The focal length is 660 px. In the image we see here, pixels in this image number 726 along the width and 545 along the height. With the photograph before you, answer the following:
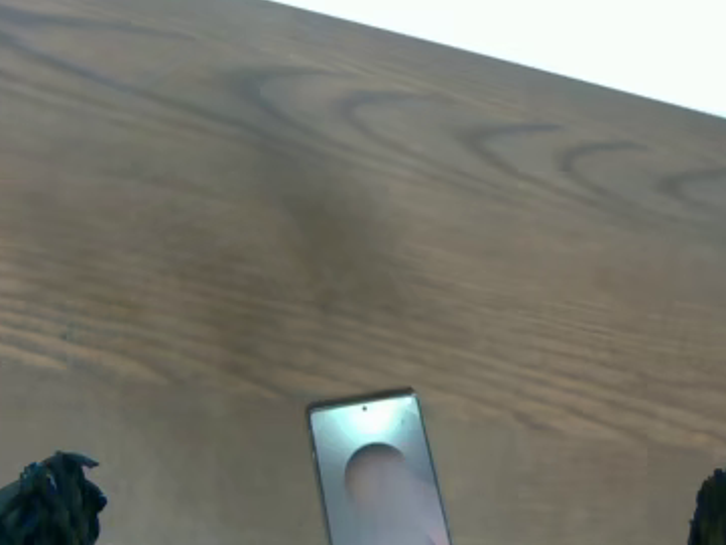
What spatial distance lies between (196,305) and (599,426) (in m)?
0.305

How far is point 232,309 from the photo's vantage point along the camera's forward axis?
456mm

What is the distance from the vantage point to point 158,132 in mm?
502

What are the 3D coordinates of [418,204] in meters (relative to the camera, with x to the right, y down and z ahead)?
(0.045, -0.054, 0.527)

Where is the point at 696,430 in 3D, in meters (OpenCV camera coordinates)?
(0.260, 0.123, 0.496)

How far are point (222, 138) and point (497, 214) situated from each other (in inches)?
8.98

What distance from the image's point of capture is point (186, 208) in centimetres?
48.1

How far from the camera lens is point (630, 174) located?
23.38 inches

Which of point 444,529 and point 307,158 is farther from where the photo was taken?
point 307,158

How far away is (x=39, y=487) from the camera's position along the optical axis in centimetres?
9.2

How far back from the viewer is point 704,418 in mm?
503

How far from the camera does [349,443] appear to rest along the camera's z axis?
43.0 cm

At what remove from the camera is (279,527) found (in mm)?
404

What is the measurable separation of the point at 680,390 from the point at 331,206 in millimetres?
312

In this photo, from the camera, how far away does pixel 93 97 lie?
0.502 metres

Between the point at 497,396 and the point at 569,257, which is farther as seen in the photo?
the point at 569,257

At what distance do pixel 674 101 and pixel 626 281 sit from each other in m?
0.231

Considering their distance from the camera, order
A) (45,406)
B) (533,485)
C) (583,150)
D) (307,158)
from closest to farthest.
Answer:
(45,406) → (533,485) → (307,158) → (583,150)

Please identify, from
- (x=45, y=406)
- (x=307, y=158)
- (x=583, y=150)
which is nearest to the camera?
(x=45, y=406)

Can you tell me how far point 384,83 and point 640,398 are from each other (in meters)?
0.336

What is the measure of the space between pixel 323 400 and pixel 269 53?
11.75 inches

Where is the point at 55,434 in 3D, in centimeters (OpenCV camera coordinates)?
(-18.4, 9.7, 40.0)

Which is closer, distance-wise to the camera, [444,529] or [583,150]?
[444,529]
